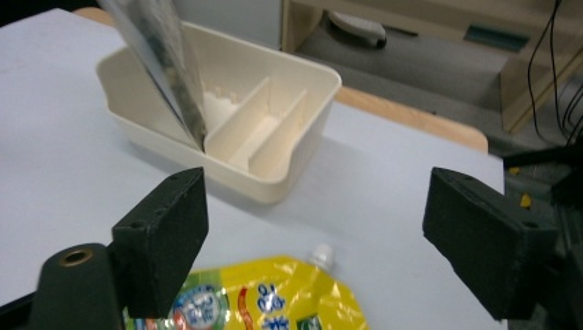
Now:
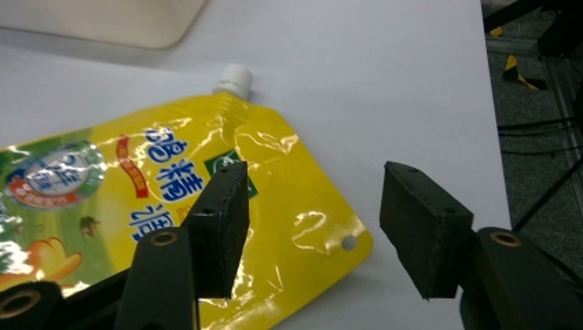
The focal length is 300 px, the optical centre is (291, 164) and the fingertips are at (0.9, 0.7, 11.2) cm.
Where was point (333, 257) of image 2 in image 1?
out of view
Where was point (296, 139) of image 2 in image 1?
[361, 315]
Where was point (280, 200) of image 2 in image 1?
out of view
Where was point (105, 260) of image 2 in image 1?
out of view
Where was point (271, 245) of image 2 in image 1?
out of view
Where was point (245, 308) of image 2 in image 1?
out of view
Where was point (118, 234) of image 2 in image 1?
out of view
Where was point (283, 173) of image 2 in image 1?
out of view
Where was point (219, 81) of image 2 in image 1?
[313, 257]
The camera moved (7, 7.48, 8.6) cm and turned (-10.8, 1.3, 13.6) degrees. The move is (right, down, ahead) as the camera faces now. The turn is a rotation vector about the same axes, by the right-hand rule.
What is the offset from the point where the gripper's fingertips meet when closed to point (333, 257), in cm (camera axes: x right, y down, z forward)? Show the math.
In image 1: out of view, so can't triangulate
Depth ~ 13.6 cm
Right of the camera = (x - centre x) * depth / focal length = (333 - 291) * 13.6 / 300 = 1.9 cm
Down from the camera = (y - centre y) * depth / focal length = (257 - 164) * 13.6 / 300 = 4.2 cm
Offset = (right, down, depth) - fingertips = (1.9, 4.2, 13.6) - (0.9, 0.7, 11.2) = (1.0, 3.5, 2.4) cm
Is that point where the fingertips would close? no
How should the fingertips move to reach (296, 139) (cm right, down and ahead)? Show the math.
In image 1: (361, 315)
Lens distortion: small
Without the rotation = (361, 315) rotated by (10.8, -1.3, -13.6) degrees = (374, 232)
Shift in y = 232 - 139 = 93 px
Pixels from centre = 232 - 164 = 68 px
Depth = (focal length * move down - pixels from centre * move ahead) / shift = (300 * 7.48 - 68 * 8.6) / 93 = (2244 - 584.8) / 93 = 1659.2 / 93 = 17.8 cm
Right of the camera = (x - centre x) * depth / focal length = (296 - 291) * 17.8 / 300 = 0.3 cm
Down from the camera = (y - centre y) * depth / focal length = (139 - 164) * 17.8 / 300 = -1.5 cm
Offset = (right, down, depth) - fingertips = (0.3, -1.5, 17.8) - (0.9, 0.7, 11.2) = (-0.6, -2.2, 6.6) cm
Is that point where the fingertips would close? no
